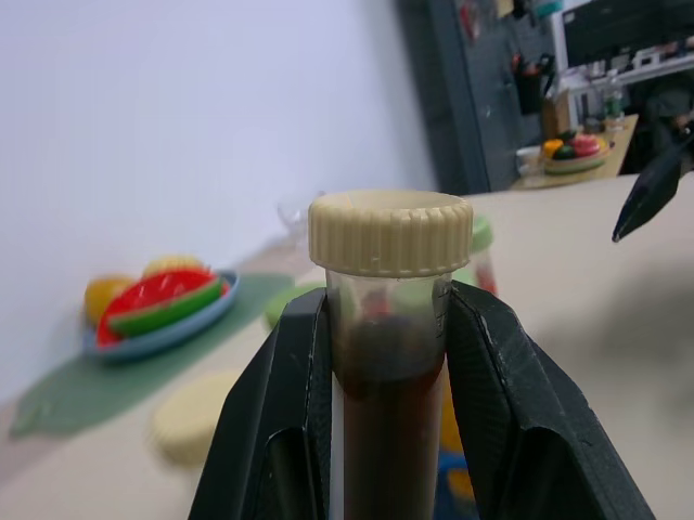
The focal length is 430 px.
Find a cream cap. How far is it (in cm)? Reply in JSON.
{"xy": [390, 233], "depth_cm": 7.3}
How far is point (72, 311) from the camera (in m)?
0.537
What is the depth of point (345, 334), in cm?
8.5
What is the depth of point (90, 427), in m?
0.378
